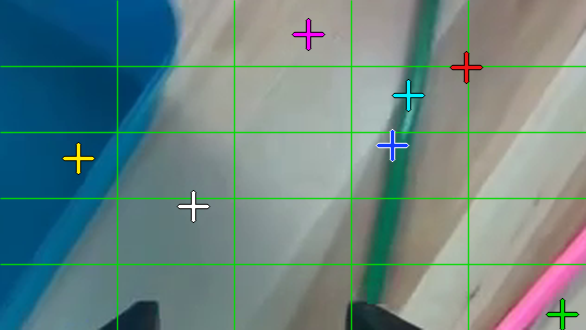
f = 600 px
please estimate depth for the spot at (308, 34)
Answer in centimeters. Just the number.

23.8

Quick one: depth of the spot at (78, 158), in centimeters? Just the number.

21.5

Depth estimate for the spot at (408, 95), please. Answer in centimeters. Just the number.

23.9

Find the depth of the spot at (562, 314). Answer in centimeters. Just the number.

23.6

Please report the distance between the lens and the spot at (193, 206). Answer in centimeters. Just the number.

22.0

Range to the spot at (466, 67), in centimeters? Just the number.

24.6

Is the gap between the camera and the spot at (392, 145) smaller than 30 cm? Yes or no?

Yes.

